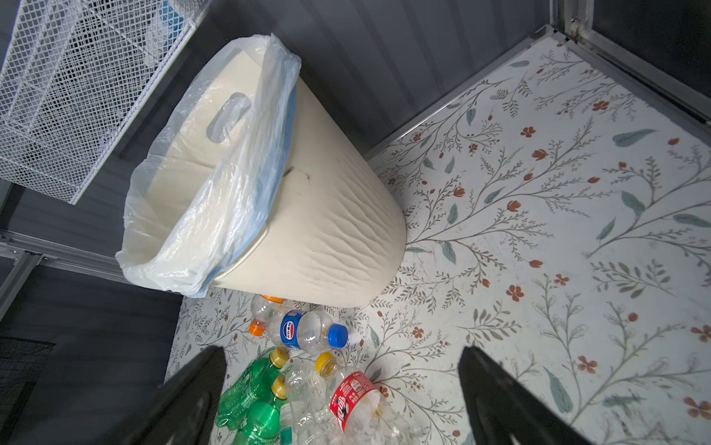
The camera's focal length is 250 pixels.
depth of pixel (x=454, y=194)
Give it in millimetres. 383
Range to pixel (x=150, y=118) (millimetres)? 453
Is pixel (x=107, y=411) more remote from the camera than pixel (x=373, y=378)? yes
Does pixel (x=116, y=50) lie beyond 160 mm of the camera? yes
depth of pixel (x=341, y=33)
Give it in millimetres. 389
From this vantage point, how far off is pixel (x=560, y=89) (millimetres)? 346
